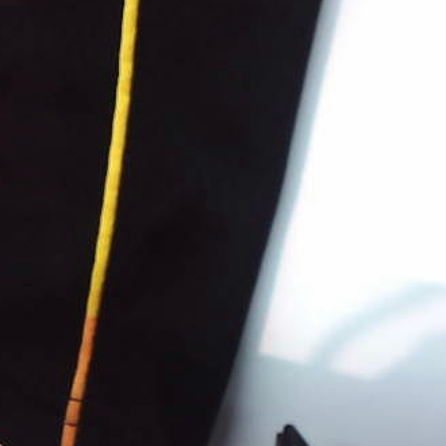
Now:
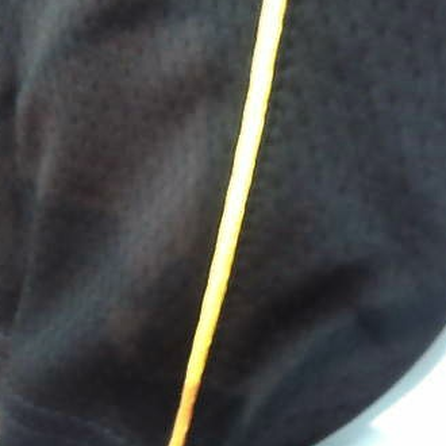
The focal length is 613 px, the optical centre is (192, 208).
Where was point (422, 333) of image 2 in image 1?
[258, 239]
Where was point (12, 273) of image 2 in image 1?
out of view
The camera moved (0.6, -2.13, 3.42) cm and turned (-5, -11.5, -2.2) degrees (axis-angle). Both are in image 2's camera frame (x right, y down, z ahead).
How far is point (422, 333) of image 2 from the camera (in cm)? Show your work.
Match in image 1: (258, 239)
Lens distortion: small
Corrected for the turn = (258, 239) rotated by (5, 11.5, 2.2) degrees = (387, 191)
Shift in y = 191 - 333 = -142 px
Pixels from centre = 191 - 208 = -17 px
Depth = (focal length × move down - pixels from centre × move ahead) / shift = (613 × (-2.13) - (-17) × 3.42) / (-142) = (-1305.69 - (-58.14)) / (-142) = -1247.55 / (-142) = 8.8 cm
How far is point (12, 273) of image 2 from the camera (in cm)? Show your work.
Match in image 1: out of view, so can't triangulate
Depth ≈ 14.4 cm
